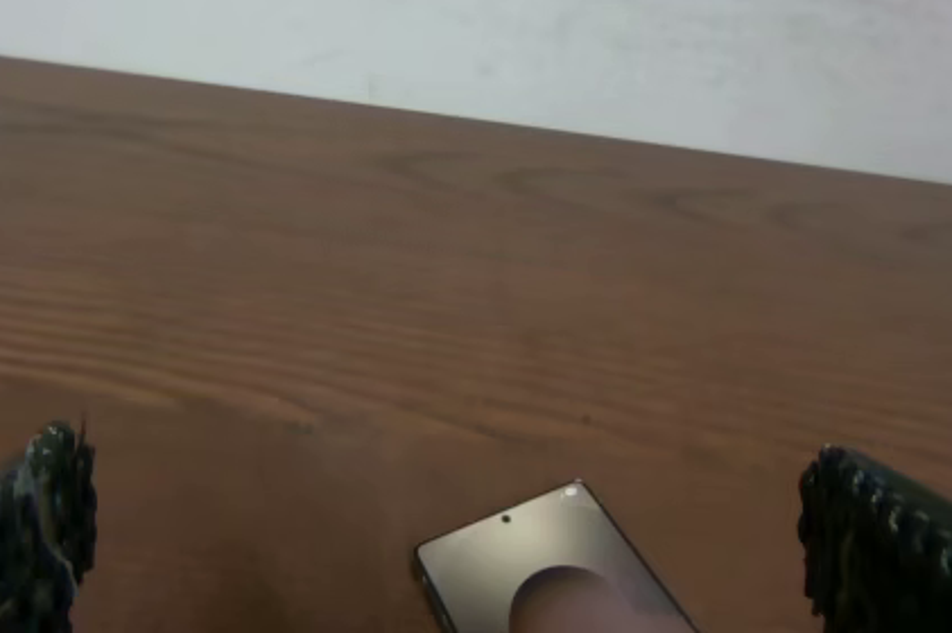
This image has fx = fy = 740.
[request] Going 200 mm along the direction the fingers point: short of the phone located at (x=537, y=573) still? Answer yes or no.
[reply] no
[request] Left or right: where is the phone located at (x=537, y=573) relative to the jaws?
[reply] right
